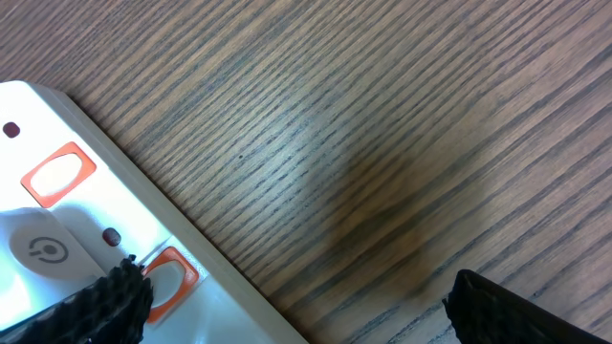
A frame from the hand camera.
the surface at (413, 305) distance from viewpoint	115 mm.
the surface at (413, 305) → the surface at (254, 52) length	116 mm.
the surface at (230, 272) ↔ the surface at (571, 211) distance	124 mm.
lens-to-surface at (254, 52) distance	125 mm.
